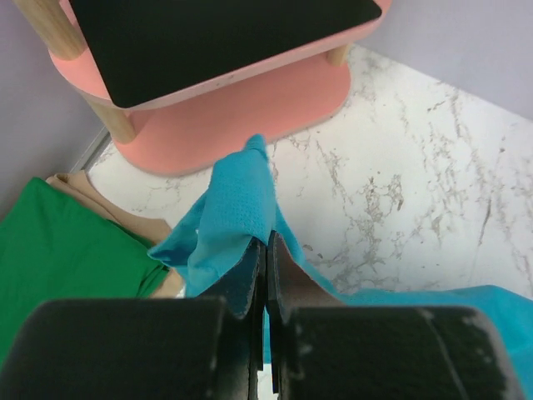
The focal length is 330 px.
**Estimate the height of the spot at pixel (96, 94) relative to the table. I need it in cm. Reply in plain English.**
Measured up from the table, the spot at pixel (96, 94) is at 19.4 centimetres.

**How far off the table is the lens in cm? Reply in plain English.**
The lens's height over the table is 46.6 centimetres.

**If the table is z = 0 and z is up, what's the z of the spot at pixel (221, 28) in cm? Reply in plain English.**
Measured up from the table, the spot at pixel (221, 28) is at 19.5 centimetres.

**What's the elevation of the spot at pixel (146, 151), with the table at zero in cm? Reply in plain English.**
Measured up from the table, the spot at pixel (146, 151) is at 2.7 centimetres.

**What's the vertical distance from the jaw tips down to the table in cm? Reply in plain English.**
The tool tip's height over the table is 31.9 centimetres.

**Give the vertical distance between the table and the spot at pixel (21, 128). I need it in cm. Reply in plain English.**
Relative to the table, the height of the spot at pixel (21, 128) is 9.0 centimetres.

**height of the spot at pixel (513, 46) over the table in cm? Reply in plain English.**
The spot at pixel (513, 46) is 10.5 centimetres above the table.

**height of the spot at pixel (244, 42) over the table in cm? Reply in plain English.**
Measured up from the table, the spot at pixel (244, 42) is at 19.5 centimetres.

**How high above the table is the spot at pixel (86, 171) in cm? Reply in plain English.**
Measured up from the table, the spot at pixel (86, 171) is at 0.0 centimetres.

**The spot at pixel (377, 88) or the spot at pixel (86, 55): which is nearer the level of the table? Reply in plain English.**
The one that's lower is the spot at pixel (377, 88).

